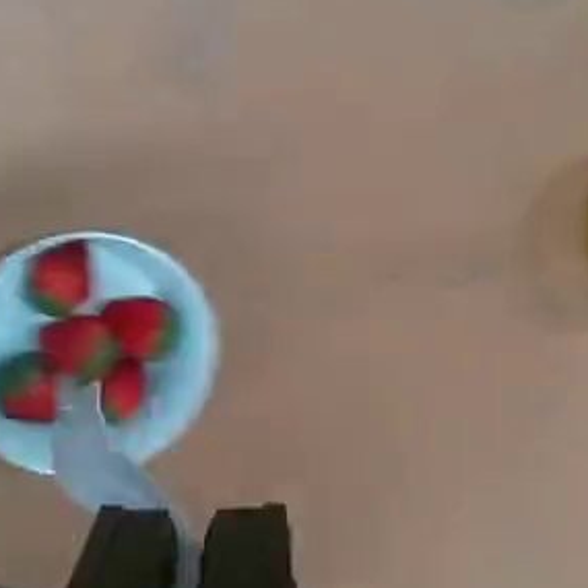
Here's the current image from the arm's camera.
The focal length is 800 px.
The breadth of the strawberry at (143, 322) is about 0.033m.
